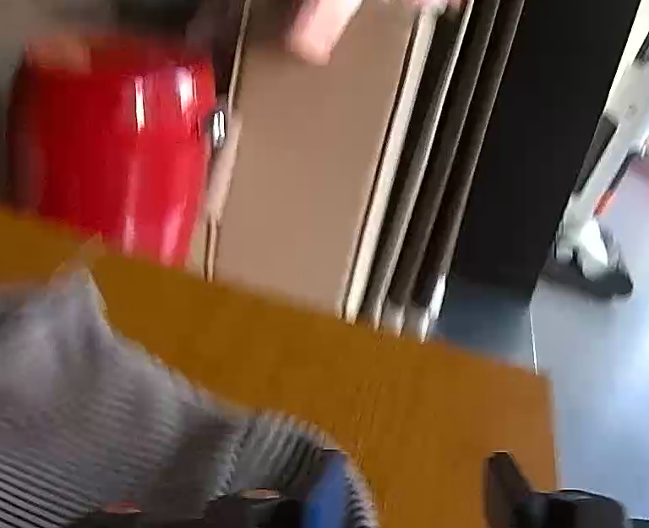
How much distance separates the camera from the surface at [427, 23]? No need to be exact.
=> 792 millimetres
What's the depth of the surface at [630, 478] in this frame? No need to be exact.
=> 1037 millimetres
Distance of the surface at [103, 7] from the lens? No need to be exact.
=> 1396 millimetres
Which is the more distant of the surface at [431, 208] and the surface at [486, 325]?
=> the surface at [486, 325]
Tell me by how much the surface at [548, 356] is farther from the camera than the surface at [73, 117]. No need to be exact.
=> 711 millimetres
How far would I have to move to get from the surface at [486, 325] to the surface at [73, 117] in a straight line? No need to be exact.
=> 999 millimetres
